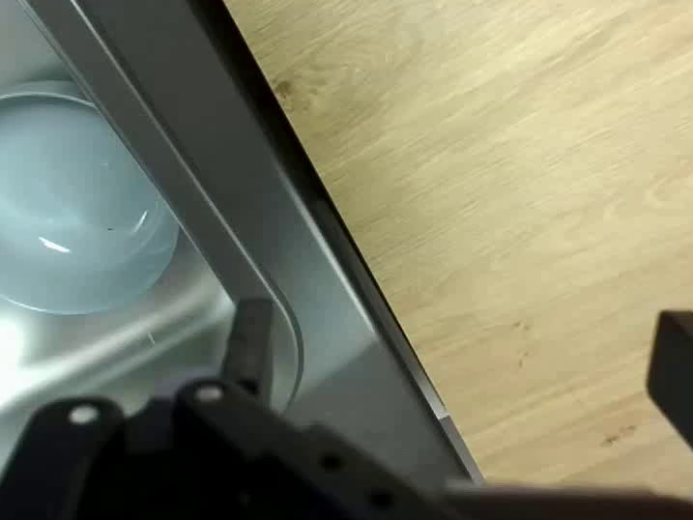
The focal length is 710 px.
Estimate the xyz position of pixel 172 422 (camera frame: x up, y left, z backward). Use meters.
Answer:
(-0.026, 0.028, -0.113)

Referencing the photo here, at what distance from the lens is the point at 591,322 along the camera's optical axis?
59.4 cm

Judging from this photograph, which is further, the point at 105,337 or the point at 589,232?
the point at 105,337

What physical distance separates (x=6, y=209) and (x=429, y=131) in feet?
1.17

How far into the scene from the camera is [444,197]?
0.52m

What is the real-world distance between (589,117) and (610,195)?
0.218 feet

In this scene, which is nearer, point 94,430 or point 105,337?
point 94,430

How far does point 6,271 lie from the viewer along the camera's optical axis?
1.872 feet

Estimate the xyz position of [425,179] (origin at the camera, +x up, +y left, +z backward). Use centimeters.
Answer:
(5.8, -5.6, -51.2)

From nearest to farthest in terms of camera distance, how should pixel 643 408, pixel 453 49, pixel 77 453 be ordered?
pixel 77 453
pixel 453 49
pixel 643 408

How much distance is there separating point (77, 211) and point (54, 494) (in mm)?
549

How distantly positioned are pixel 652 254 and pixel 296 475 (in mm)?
540

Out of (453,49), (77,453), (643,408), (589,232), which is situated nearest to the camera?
(77,453)

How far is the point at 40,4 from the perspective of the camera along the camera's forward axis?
415 millimetres

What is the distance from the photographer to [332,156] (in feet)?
1.62

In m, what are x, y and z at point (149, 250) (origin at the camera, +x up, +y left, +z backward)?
(0.008, 0.173, -0.615)

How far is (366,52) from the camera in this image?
464mm

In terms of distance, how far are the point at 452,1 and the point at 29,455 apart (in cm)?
42.3

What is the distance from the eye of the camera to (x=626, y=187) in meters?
0.54

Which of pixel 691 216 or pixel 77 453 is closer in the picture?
pixel 77 453

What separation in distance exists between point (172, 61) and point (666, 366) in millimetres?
361

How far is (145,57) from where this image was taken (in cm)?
43.3

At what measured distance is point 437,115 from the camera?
19.31 inches
